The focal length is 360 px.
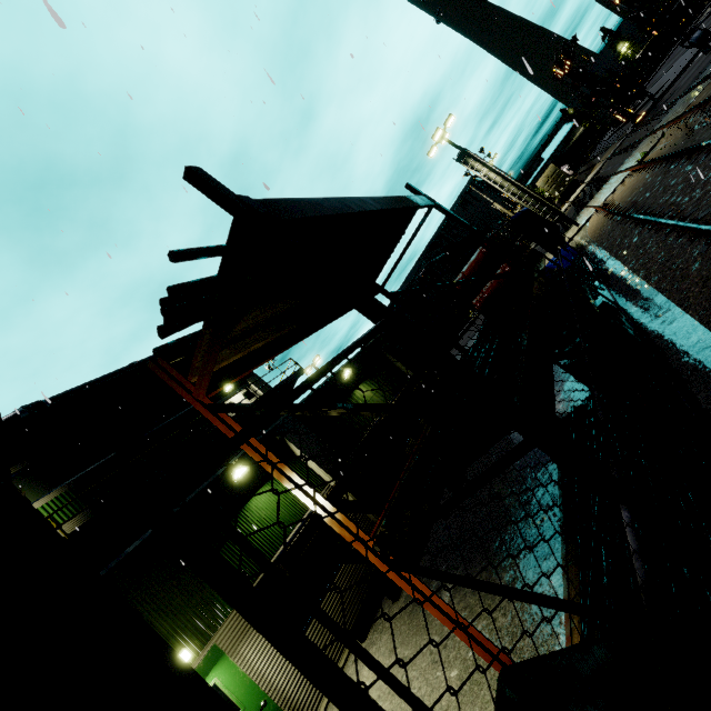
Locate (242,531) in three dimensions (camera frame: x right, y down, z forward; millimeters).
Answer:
(-2827, 4415, 8914)

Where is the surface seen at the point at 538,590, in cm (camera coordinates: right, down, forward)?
(222, 285, 431)

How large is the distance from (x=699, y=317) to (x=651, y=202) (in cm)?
799

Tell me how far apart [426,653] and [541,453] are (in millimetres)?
3772

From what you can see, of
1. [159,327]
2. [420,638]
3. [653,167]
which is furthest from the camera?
[653,167]

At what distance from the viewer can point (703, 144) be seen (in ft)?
30.8

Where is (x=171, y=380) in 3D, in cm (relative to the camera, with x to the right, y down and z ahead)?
(-168, 23, 324)

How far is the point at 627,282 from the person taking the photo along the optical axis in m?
8.56

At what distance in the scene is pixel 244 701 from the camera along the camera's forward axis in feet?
22.1

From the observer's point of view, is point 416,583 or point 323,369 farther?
point 416,583

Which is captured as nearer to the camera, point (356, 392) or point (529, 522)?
point (529, 522)

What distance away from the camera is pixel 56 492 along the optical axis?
14383 millimetres

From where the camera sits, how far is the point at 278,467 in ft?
10.4

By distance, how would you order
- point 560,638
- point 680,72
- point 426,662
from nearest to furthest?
point 560,638, point 426,662, point 680,72

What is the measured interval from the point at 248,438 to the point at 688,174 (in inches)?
532

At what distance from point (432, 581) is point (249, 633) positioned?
4097 millimetres

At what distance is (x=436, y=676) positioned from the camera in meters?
4.88

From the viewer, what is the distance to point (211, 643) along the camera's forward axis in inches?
281

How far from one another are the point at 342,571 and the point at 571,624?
7156 millimetres

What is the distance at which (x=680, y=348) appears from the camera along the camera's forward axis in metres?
5.09

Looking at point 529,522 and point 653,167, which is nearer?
point 529,522

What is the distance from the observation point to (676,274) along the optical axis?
6.47 metres

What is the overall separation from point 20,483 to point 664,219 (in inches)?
896
